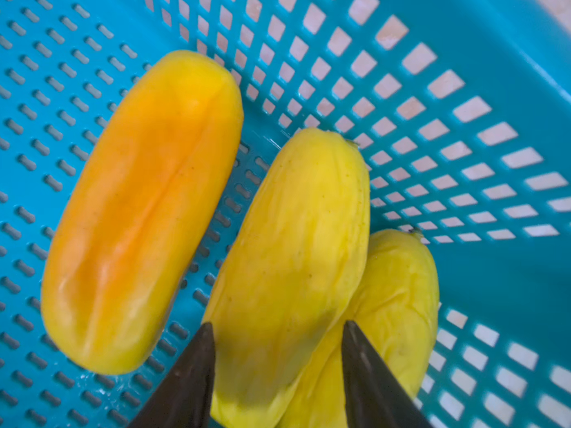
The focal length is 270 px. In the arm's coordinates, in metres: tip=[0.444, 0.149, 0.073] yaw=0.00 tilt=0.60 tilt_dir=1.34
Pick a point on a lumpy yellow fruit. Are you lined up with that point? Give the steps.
Lumpy yellow fruit: pixel (297, 244)
Going straight down, the gripper lands at: (273, 336)
Offset right in the picture: about 0.008 m
Offset up in the picture: about 0.030 m
Picture right, in the arm's axes = (cos(yaw), sin(yaw)) = (cos(0.00), sin(0.00)) = (1.000, 0.000)
Picture up, in the arm's axes = (-sin(yaw), cos(yaw)) = (0.000, 1.000)
Move = offset right * picture right + offset up * picture up = 0.008 * (1.000, 0.000) + 0.030 * (0.000, 1.000) = (0.008, 0.030) m
Goal = tip + move = (0.444, 0.149) + (0.008, 0.030) = (0.452, 0.179) m
Length of the move = sqrt(0.008^2 + 0.030^2) = 0.031 m
Lined up (within 0.02 m)? 0.031 >= 0.02, so no
